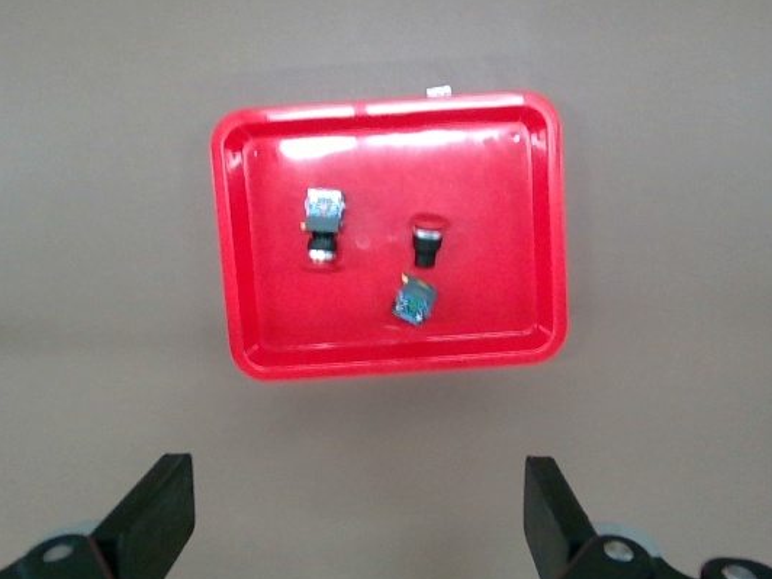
Which way to the glossy red tray seen at (x=254, y=250) from the tool tip, left or right?
left
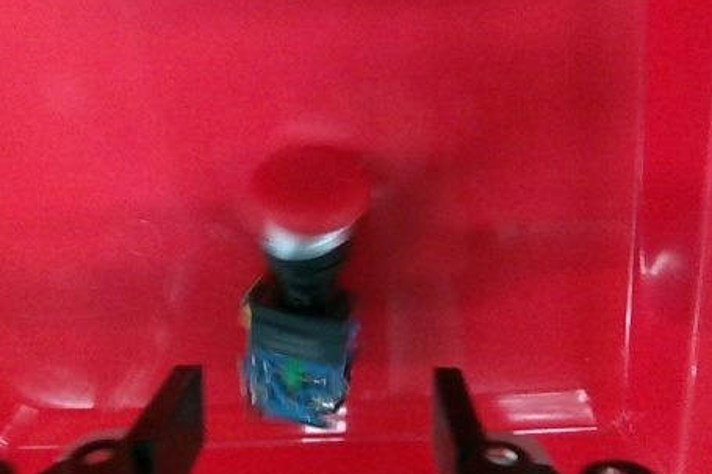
Which way to the red tray seen at (x=39, y=97) from the tool tip, left or right?
left
